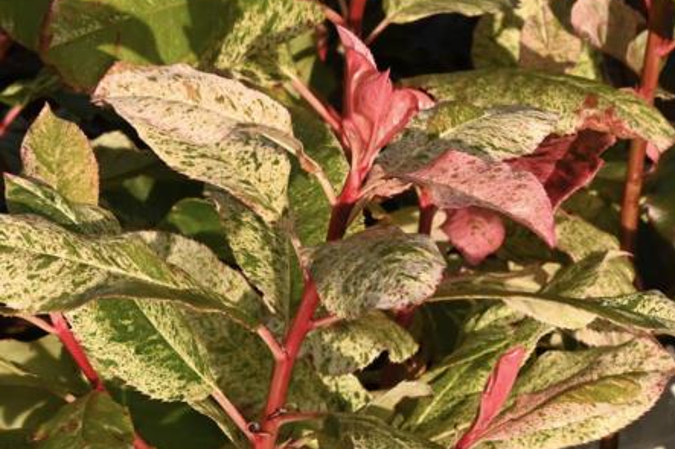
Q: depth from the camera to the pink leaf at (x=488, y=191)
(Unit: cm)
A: It's 77.4 centimeters away.
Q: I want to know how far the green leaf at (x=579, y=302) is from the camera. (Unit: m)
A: Estimated at 0.818 meters.
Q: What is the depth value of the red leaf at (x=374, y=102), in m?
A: 0.799 meters from the camera.
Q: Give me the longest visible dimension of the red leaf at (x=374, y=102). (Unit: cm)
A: 4.8 centimeters, roughly.
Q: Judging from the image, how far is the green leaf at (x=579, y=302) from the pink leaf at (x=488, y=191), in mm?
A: That's roughly 69 millimeters.
